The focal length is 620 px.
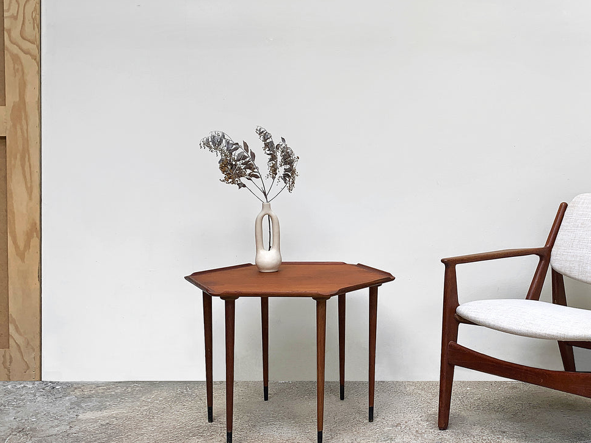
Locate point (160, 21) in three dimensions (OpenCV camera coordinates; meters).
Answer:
(-0.60, -0.90, 2.89)

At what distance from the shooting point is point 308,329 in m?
2.88

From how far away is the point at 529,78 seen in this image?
109 inches

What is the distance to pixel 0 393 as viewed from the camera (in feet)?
9.09

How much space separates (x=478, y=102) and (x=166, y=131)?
1427 mm

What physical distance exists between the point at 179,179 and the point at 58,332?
90 cm

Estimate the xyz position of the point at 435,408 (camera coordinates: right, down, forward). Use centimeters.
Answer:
(58, 77, 250)

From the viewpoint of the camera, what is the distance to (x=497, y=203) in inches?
110

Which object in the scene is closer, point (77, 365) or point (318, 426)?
point (318, 426)

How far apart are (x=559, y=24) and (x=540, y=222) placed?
897 millimetres

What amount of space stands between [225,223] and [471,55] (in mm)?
1354

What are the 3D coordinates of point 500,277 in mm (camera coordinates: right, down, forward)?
(966, 262, 2838)

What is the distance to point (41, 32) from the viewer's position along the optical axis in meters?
2.91

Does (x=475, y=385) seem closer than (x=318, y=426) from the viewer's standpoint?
No

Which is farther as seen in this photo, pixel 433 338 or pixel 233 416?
pixel 433 338

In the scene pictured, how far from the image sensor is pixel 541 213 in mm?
2799

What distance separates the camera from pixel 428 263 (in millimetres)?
2841

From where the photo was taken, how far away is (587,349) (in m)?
2.84

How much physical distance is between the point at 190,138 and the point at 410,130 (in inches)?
39.5

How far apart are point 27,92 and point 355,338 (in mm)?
1835

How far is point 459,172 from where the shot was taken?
9.23 ft
